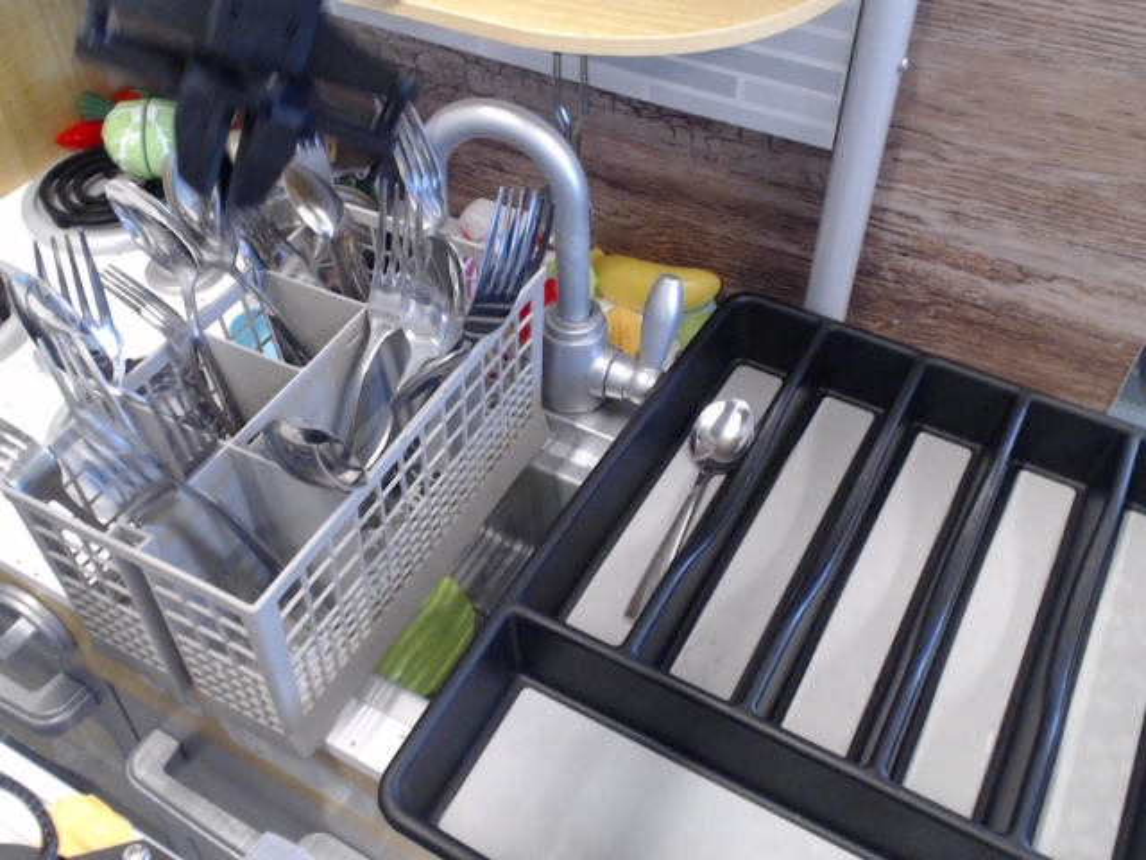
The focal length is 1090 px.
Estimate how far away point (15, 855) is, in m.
0.260
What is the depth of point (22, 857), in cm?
25.9
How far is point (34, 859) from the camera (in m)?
0.259
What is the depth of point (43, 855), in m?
0.260
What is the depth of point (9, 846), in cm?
26.1
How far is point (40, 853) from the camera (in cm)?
26.0
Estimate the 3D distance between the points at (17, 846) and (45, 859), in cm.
0.9
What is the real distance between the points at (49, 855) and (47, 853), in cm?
0.1
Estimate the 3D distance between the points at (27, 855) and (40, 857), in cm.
0.3
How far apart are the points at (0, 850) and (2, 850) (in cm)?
0.0
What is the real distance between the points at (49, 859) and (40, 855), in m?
0.003
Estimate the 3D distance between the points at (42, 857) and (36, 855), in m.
0.002
